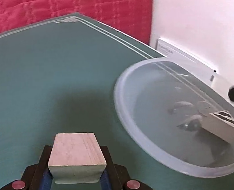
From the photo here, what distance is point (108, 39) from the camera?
444 millimetres

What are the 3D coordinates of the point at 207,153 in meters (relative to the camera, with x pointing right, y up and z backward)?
(0.126, -0.074, -0.209)

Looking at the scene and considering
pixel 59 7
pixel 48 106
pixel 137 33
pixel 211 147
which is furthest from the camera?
pixel 137 33

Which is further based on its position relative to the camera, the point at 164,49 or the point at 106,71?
the point at 164,49

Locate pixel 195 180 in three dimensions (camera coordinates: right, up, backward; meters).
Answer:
(0.099, -0.097, -0.182)

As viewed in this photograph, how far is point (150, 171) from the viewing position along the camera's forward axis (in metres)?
0.190

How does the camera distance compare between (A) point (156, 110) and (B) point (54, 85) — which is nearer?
(A) point (156, 110)

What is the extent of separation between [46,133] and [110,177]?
161 millimetres

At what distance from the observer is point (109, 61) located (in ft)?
1.181

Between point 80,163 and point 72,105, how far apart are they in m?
0.180

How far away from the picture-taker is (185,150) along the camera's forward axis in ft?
0.696

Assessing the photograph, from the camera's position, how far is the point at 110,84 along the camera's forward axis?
304 mm

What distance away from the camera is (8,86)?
28.3 centimetres

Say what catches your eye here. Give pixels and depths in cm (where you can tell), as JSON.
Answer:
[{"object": "clear plastic bowl", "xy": [163, 127]}, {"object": "plain wooden block", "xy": [76, 161], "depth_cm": 8.8}, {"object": "green table", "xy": [24, 86], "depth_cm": 28.6}]

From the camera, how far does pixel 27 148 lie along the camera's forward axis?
0.194m

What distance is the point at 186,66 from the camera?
3.078 feet

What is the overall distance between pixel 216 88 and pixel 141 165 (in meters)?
0.824

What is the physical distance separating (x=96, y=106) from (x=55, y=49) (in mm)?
211
